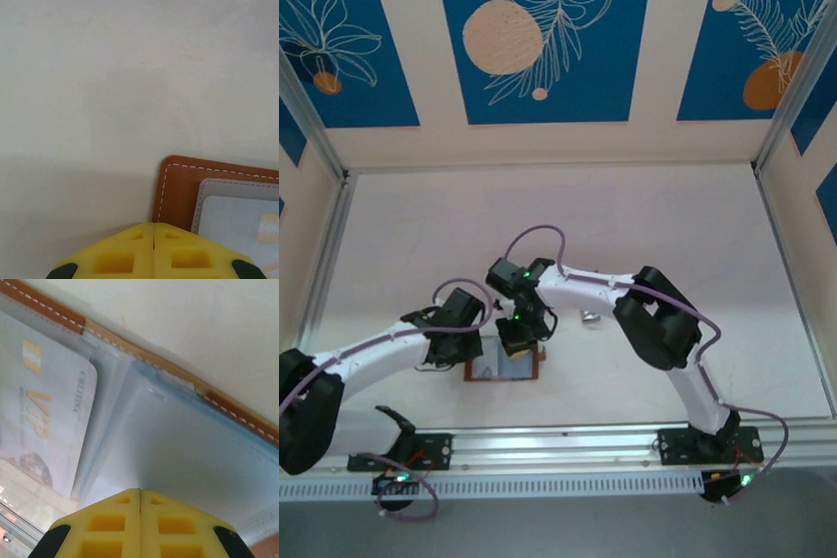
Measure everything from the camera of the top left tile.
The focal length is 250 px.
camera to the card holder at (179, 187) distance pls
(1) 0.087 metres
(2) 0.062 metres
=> 1
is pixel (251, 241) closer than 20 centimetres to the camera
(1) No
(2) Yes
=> 2
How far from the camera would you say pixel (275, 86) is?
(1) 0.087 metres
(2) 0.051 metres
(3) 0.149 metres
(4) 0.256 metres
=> 1
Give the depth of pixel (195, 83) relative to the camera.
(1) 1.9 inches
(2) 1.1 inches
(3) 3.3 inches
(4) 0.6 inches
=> 3
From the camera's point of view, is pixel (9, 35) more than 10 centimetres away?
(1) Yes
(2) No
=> 2
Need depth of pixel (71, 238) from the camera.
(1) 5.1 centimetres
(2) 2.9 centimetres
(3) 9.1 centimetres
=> 3
